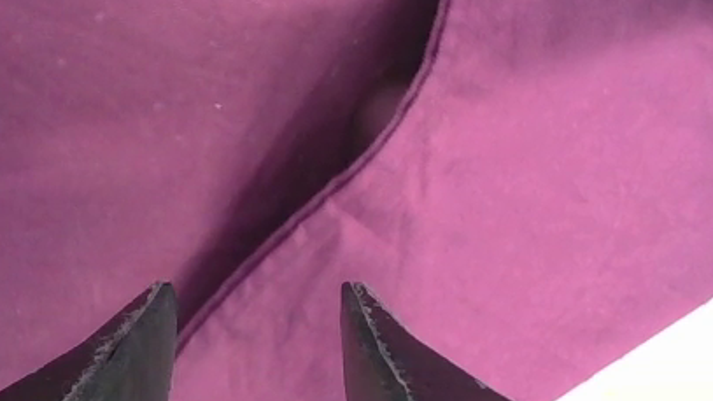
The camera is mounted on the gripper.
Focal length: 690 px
### how much to nudge the hand left or right for the maroon cloth near 69,9
4.8 centimeters to the left.

### If the gripper moves 10 centimeters in the direction it points, is it still short of the maroon cloth near 69,9, or not?
Nope.

